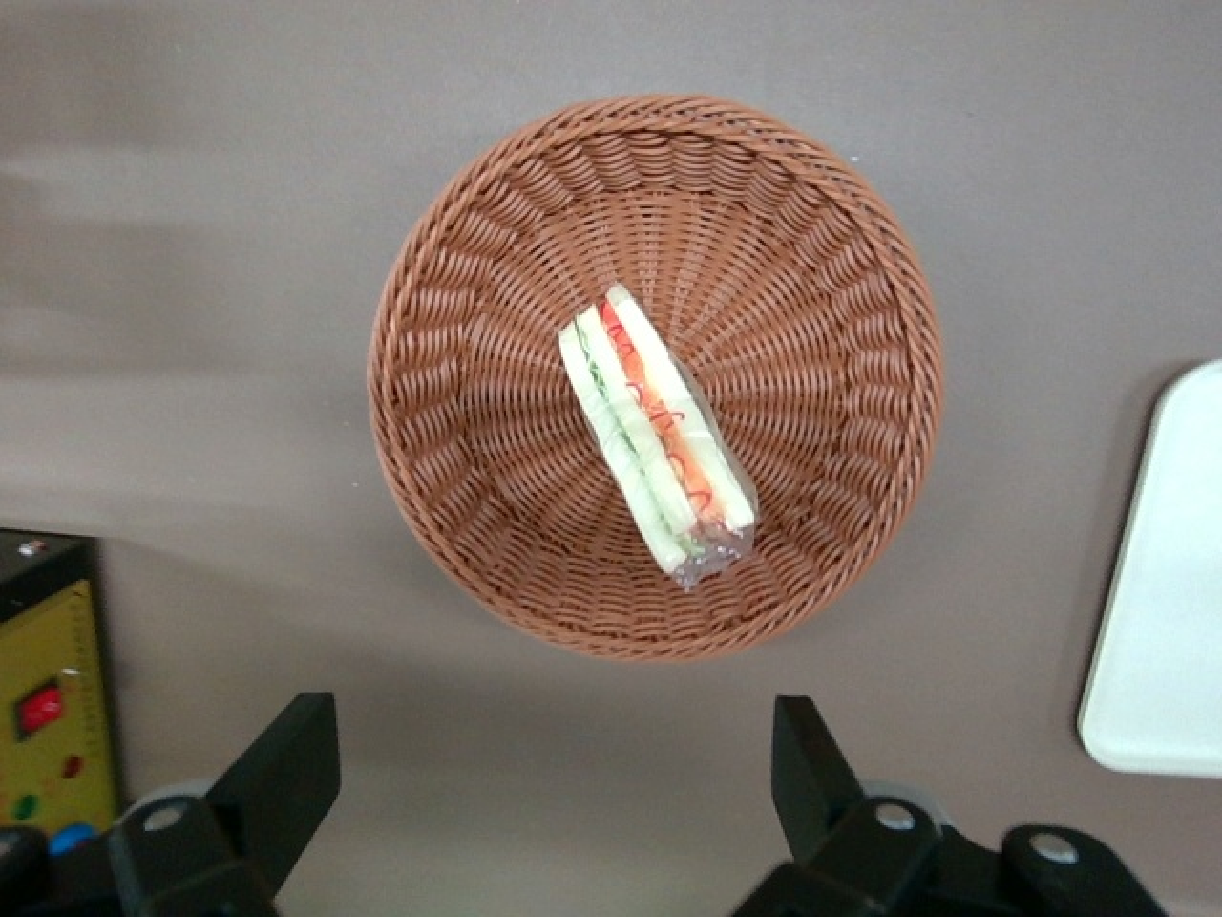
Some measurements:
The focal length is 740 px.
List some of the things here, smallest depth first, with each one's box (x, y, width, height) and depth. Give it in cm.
- wrapped sandwich: [559, 285, 197, 303], 32.6 cm
- brown wicker basket: [369, 96, 572, 563], 40.1 cm
- yellow black control box: [0, 529, 120, 323], 45.1 cm
- white plastic tray: [1079, 361, 143, 417], 47.0 cm

